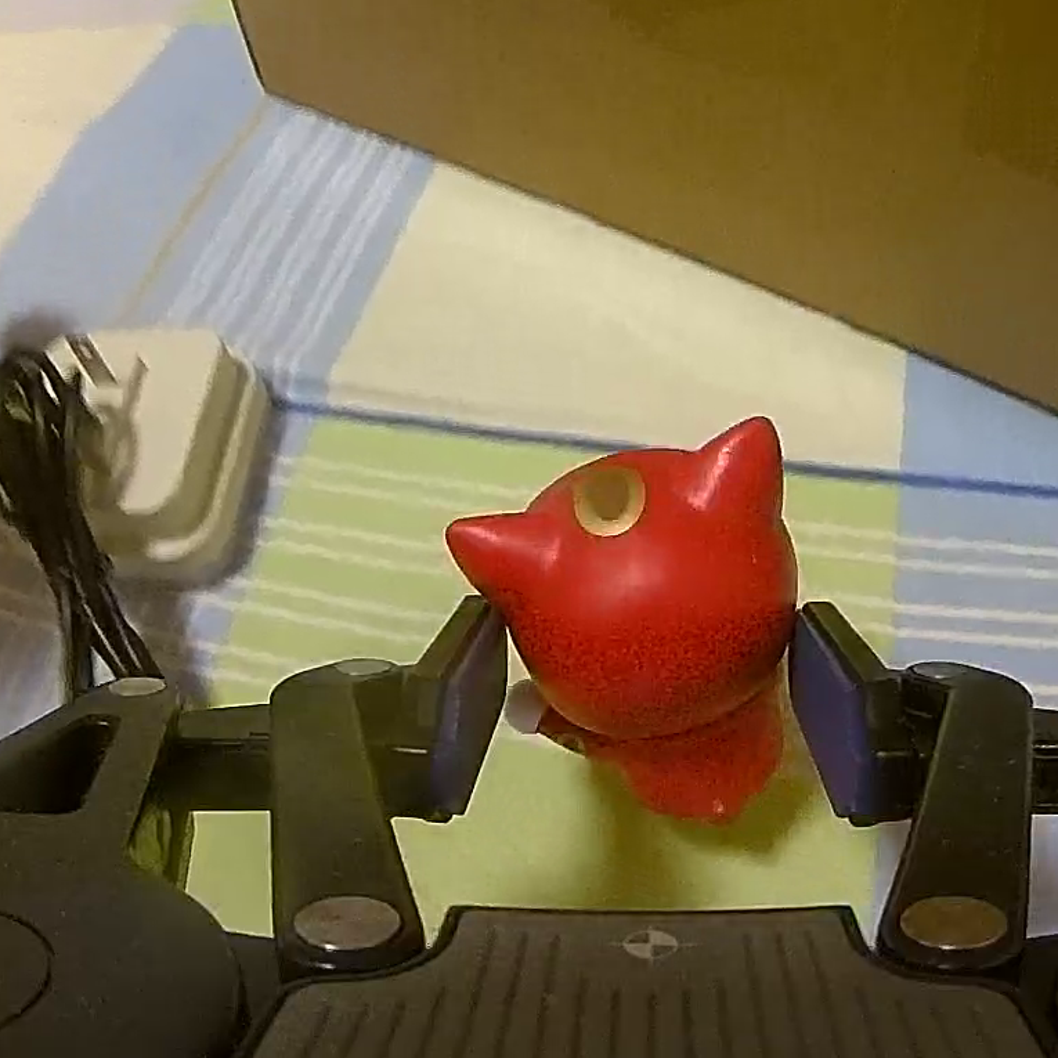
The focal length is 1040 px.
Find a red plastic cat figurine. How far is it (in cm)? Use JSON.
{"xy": [639, 584], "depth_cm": 12.6}
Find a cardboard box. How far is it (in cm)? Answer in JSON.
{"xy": [963, 35], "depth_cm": 18.2}
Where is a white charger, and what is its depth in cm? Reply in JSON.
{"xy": [179, 410], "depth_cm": 22.4}
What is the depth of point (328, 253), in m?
0.289
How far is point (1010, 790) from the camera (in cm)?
7.3
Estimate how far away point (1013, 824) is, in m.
0.068
